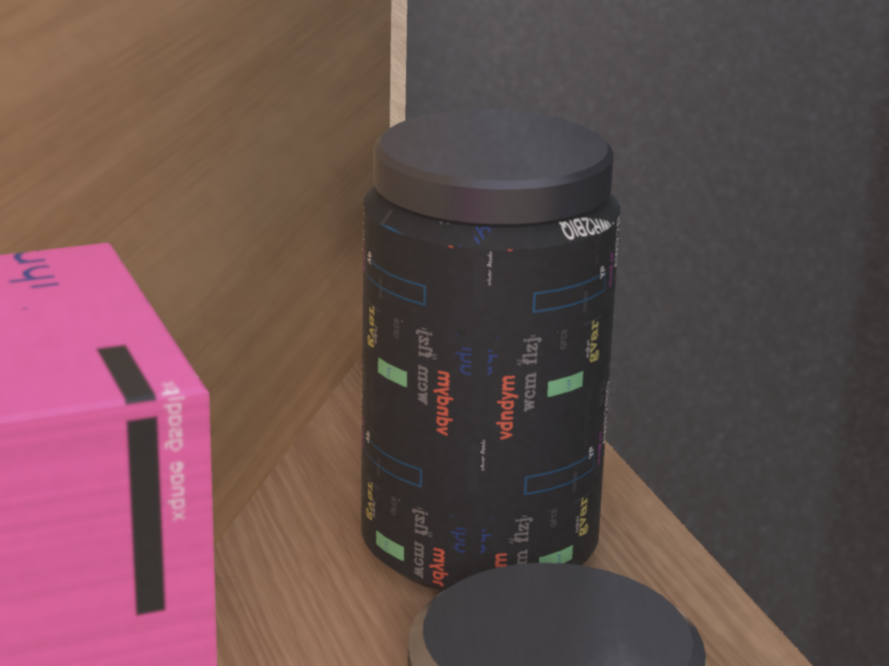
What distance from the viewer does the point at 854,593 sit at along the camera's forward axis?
2.415 ft

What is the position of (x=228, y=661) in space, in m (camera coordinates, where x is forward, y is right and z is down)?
(0.581, -0.067, 0.101)

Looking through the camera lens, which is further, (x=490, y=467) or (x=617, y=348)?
(x=617, y=348)

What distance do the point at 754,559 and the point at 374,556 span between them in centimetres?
23.6

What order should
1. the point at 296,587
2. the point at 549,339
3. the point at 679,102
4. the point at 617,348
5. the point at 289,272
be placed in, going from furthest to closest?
the point at 617,348, the point at 679,102, the point at 289,272, the point at 296,587, the point at 549,339

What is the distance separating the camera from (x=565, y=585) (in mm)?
559

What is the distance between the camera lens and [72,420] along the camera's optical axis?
0.302 metres

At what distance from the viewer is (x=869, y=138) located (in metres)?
0.689

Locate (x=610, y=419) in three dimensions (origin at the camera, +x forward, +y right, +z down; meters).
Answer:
(0.949, 0.084, 0.044)

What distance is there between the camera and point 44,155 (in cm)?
48.1

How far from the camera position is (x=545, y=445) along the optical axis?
0.594 m

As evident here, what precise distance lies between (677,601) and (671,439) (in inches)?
10.53

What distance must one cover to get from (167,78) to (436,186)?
0.281ft

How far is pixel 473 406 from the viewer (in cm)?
58.4

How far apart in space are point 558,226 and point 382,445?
0.314 ft

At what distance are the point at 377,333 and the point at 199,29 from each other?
110 millimetres

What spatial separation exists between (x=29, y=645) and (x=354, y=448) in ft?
1.312

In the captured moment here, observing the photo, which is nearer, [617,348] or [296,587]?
[296,587]

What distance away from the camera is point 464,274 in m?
0.567

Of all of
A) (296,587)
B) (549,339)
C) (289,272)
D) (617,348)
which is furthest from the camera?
(617,348)

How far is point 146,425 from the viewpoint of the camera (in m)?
0.307

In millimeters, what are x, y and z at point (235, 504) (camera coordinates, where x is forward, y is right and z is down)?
(660, -73, 60)

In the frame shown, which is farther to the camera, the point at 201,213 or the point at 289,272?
the point at 289,272
